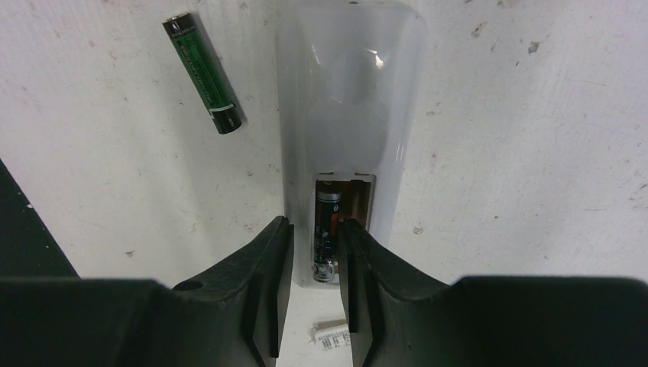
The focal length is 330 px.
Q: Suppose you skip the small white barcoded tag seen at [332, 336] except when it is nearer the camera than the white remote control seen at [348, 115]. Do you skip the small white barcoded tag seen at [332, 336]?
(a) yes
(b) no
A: (a)
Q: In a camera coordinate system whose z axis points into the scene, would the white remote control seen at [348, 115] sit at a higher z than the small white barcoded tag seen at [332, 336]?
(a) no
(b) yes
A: (a)
